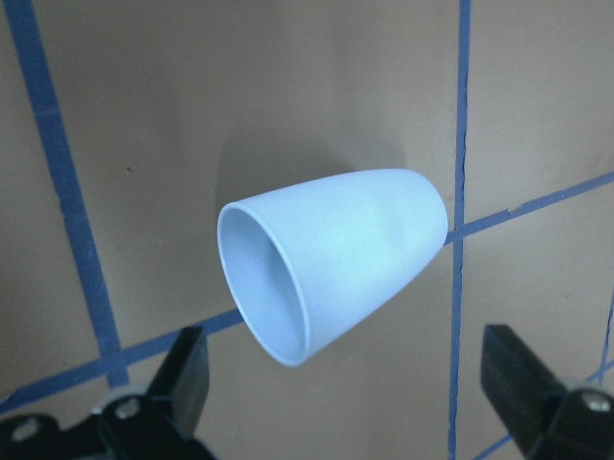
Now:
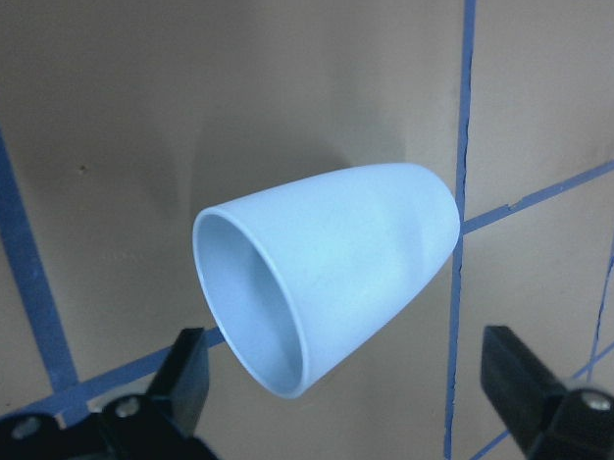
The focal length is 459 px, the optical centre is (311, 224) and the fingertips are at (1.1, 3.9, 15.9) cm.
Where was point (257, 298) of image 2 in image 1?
[271, 282]
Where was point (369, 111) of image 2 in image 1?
[372, 122]
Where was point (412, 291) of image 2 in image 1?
[403, 280]
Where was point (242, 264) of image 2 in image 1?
[259, 252]
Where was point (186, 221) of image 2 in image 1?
[212, 214]
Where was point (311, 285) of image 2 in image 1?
[314, 271]
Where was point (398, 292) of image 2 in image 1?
[390, 278]
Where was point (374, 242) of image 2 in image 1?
[369, 235]
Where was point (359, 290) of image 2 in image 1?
[355, 275]
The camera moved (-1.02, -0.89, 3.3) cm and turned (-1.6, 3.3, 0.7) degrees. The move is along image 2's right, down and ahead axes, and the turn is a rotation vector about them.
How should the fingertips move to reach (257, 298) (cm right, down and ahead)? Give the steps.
Same point in image 1: (271, 282)
Lens distortion: small
Without the rotation = (271, 282) rotated by (1.6, -3.3, -0.7) degrees = (245, 270)
Shift in y = 270 - 298 = -28 px
Pixels from centre = 270 - 224 = 46 px
Depth = (focal length * move down - pixels from centre * move ahead) / shift = (459 * (-0.89) - 46 * 3.3) / (-28) = (-408.51 - 151.8) / (-28) = -560.31 / (-28) = 20.0 cm
Right of the camera = (x - centre x) * depth / focal length = (257 - 311) * 20.0 / 459 = -2.4 cm
Down from the camera = (y - centre y) * depth / focal length = (298 - 224) * 20.0 / 459 = 3.2 cm
Offset = (right, down, depth) - fingertips = (-2.4, 3.2, 20.0) - (1.1, 3.9, 15.9) = (-3.5, -0.7, 4.1) cm
Would closing now pinch that exact spot? no
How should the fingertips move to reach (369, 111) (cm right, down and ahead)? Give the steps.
Same point in image 1: (372, 122)
Lens distortion: small
Without the rotation = (372, 122) rotated by (1.6, -3.3, -0.7) degrees = (344, 109)
Shift in x = 344 - 369 = -25 px
Pixels from centre = 344 - 311 = 33 px
Depth = (focal length * move right - pixels from centre * move ahead) / shift = (459 * (-1.02) - 33 * 3.3) / (-25) = (-468.18 - 108.9) / (-25) = -577.08 / (-25) = 23.1 cm
Right of the camera = (x - centre x) * depth / focal length = (369 - 311) * 23.1 / 459 = 2.9 cm
Down from the camera = (y - centre y) * depth / focal length = (111 - 224) * 23.1 / 459 = -5.7 cm
Offset = (right, down, depth) - fingertips = (2.9, -5.7, 23.1) - (1.1, 3.9, 15.9) = (1.8, -9.6, 7.2) cm
Would closing now pinch that exact spot? no
